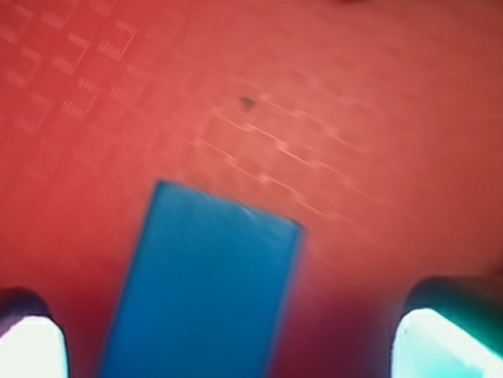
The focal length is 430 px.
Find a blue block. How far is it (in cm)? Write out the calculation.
Position in the image: (195, 327)
Opposite edges: (114, 325), (267, 369)
Span in the image = √((267 - 114)² + (369 - 325)²) = 159 px
Physical span ≈ 3.0 cm
Depth = focal length × physical span / span in the image = 430 × 3.0 / 159 = 8.1 cm
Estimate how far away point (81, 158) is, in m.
0.10
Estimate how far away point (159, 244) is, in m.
0.08
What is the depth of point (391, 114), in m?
0.10
